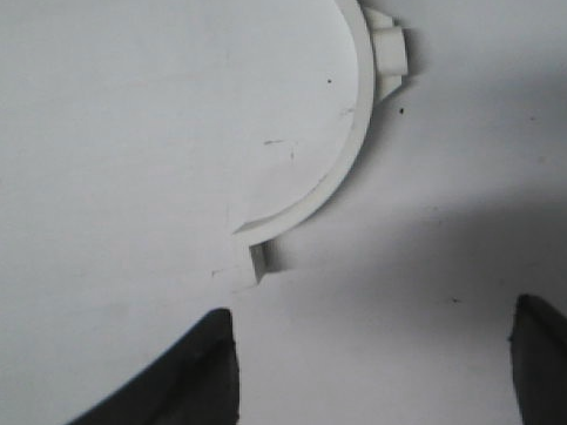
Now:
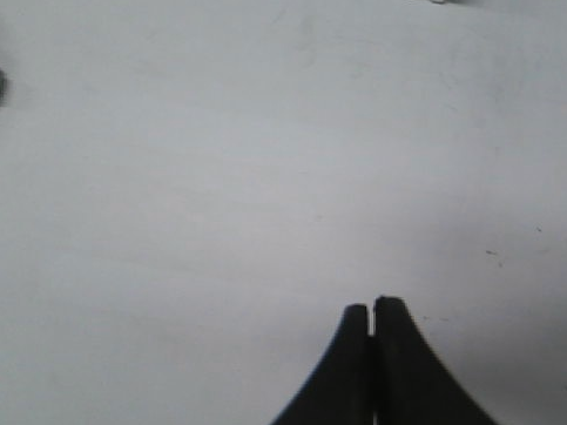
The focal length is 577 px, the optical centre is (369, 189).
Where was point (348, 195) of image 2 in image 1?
[28, 133]
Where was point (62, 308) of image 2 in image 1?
out of view
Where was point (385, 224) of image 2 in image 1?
[100, 156]
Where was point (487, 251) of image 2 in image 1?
[262, 142]
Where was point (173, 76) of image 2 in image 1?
out of view
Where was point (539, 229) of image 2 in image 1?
[325, 81]
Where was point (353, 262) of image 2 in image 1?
[77, 227]
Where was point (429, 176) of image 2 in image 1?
[134, 61]
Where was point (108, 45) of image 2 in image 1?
out of view
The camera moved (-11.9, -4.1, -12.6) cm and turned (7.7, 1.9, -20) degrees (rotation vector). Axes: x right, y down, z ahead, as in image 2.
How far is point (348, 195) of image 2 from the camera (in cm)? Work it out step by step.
In image 1: (28, 133)
Lens distortion: small
With the camera's turn undone = (28, 133) rotated by (-7.7, -1.9, 20) degrees = (35, 92)
Parallax in x = 35 − 348 = -313 px
Pixels from centre = 35 − 369 = -334 px
Depth = (focal length × move right − pixels from centre × move ahead) / parallax = (577 × (-11.9) − (-334) × (-12.6)) / (-313) = (-6866.3 − 4208.4) / (-313) = -11074.7 / (-313) = 35.4 cm
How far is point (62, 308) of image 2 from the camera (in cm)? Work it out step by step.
In image 1: out of view, so can't triangulate
Depth ≈ 35.2 cm
